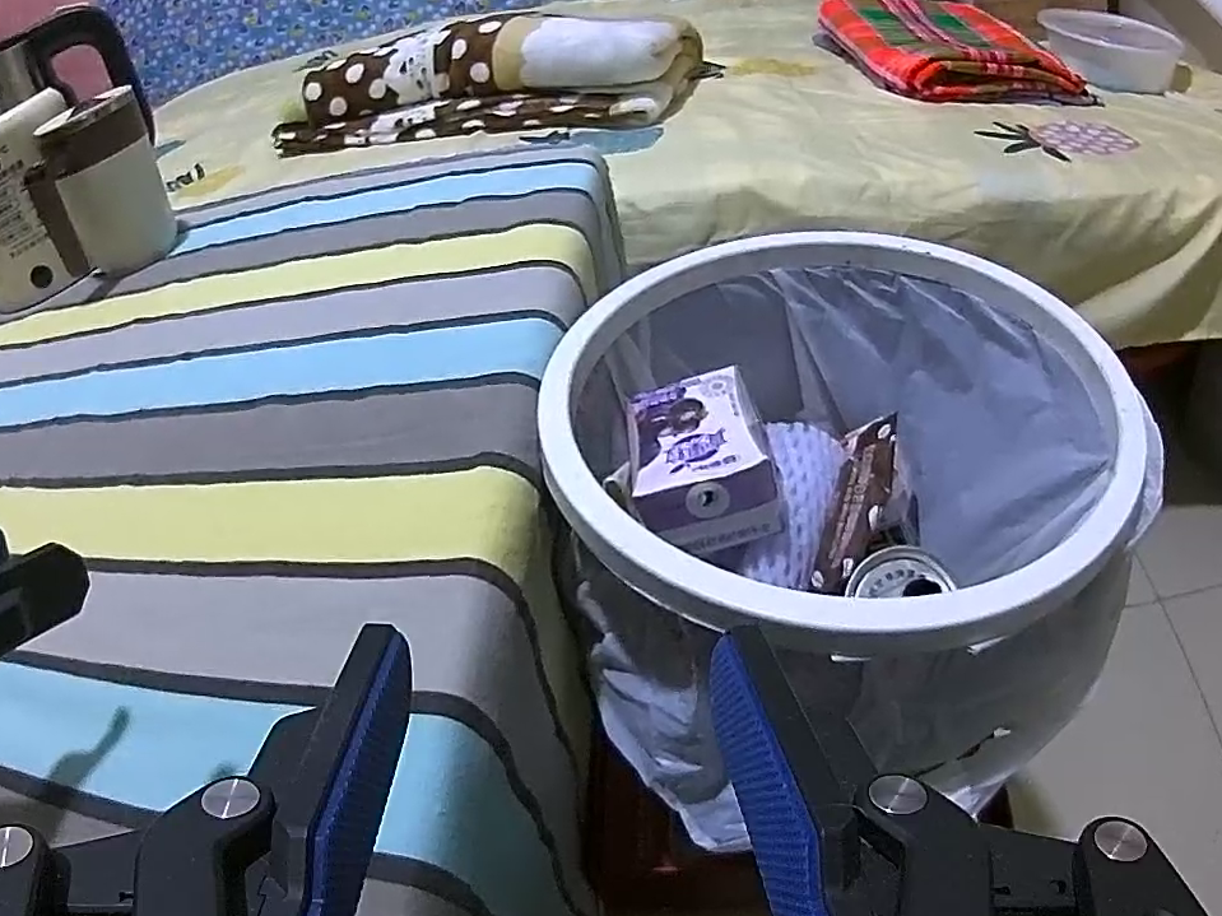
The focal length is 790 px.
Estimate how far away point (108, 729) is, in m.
0.22
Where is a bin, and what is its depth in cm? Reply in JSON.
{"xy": [841, 615], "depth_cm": 20.2}
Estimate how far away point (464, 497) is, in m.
0.28
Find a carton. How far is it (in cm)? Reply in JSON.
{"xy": [701, 463], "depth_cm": 27.5}
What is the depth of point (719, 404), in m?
0.30
